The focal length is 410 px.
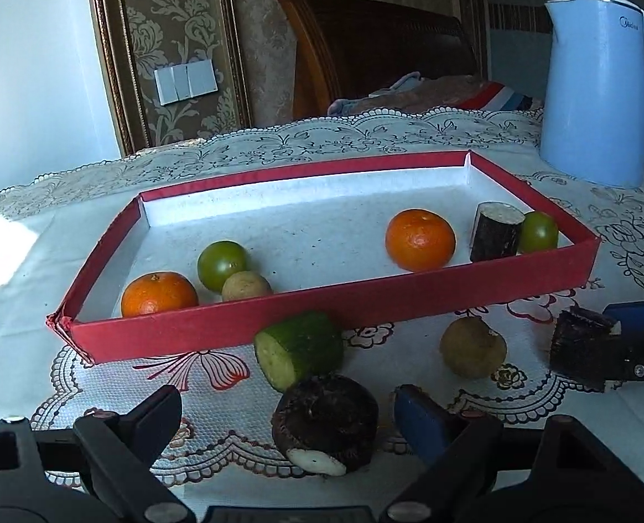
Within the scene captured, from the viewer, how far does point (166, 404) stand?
0.12 metres

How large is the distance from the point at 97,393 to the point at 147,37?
89.4 centimetres

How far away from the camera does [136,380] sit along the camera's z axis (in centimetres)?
19.2

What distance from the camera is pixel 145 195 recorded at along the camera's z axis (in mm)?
339

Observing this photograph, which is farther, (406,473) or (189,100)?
(189,100)

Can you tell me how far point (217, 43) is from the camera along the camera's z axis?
957mm

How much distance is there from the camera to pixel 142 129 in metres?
0.85

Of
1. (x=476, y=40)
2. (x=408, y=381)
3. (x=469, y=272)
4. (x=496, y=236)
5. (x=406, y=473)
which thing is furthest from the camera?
(x=476, y=40)

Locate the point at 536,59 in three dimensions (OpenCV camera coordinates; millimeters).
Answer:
(1894, -1785, 2956)

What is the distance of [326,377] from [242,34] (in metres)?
1.18

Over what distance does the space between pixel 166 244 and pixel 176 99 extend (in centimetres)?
72.8

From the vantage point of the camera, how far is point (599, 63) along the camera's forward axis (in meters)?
0.35

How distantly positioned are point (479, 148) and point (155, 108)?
2.375ft

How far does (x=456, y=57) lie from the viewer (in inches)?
84.62

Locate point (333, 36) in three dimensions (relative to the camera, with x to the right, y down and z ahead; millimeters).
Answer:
(52, -754, 1241)

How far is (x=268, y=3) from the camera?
111.2cm

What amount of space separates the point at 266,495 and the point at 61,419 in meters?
0.12

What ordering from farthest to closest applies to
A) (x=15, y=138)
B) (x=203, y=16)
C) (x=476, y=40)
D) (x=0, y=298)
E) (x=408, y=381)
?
(x=476, y=40) > (x=203, y=16) > (x=15, y=138) > (x=0, y=298) > (x=408, y=381)

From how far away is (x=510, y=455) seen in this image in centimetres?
8.8

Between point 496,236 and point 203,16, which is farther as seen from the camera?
point 203,16

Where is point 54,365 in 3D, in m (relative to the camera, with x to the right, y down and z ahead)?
(-0.157, 0.059, 0.201)

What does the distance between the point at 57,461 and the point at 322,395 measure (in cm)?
10.1

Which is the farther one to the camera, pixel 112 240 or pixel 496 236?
pixel 112 240
